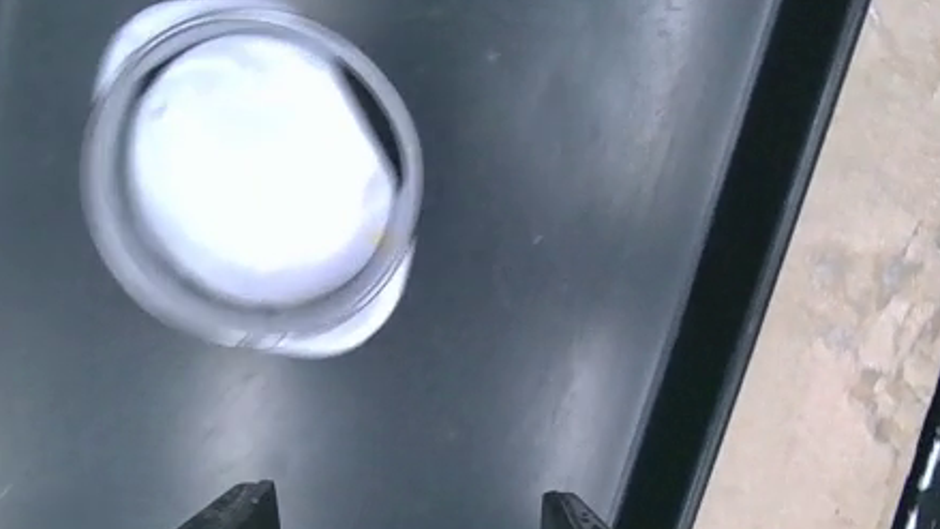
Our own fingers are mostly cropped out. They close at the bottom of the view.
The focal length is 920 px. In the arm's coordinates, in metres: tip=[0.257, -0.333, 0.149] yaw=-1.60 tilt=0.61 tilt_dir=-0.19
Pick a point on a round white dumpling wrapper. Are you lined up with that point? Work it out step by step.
Round white dumpling wrapper: pixel (240, 165)
Going straight down, the gripper lands at: (375, 338)
Offset right in the picture ≈ -0.037 m
Offset up in the picture ≈ 0.049 m
Picture right, in the arm's axes = (cos(yaw), sin(yaw)) = (cos(-1.60), sin(-1.60)) = (-0.029, -1.000)
Picture up, in the arm's axes = (-sin(yaw), cos(yaw)) = (1.000, -0.029)
Move = offset right × picture right + offset up × picture up = -0.037 × (-0.029, -1.000) + 0.049 × (1.000, -0.029) = (0.050, 0.036) m
Goal = tip + move = (0.257, -0.333) + (0.050, 0.036) = (0.307, -0.297) m
Distance to move = √(0.050² + 0.036²) = 0.062 m
Lined up (within 0.02 m)? 0.062 ≥ 0.02, so no
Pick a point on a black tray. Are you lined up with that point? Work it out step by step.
Black tray: pixel (647, 91)
Going straight down, the gripper lands at: (375, 338)
Offset right in the picture ≈ 0.081 m
Offset up in the picture ≈ 0.071 m
Picture right, in the arm's axes = (cos(yaw), sin(yaw)) = (cos(-1.60), sin(-1.60)) = (-0.029, -1.000)
Picture up, in the arm's axes = (-sin(yaw), cos(yaw)) = (1.000, -0.029)
Move = offset right × picture right + offset up × picture up = 0.081 × (-0.029, -1.000) + 0.071 × (1.000, -0.029) = (0.069, -0.083) m
Goal = tip + move = (0.257, -0.333) + (0.069, -0.083) = (0.326, -0.416) m
Distance to move = √(0.069² + (-0.083)²) = 0.108 m
Lined up (within 0.02 m)? 0.108 ≥ 0.02, so no
